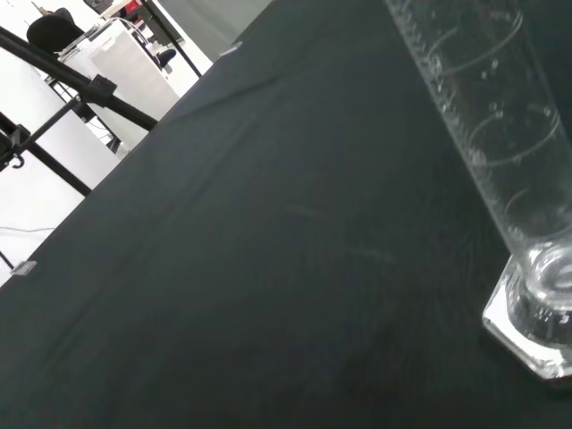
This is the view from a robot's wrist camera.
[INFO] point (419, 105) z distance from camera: 35.5 cm
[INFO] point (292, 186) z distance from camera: 37.3 cm
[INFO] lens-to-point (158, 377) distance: 29.8 cm
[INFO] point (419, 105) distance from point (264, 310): 17.0 cm
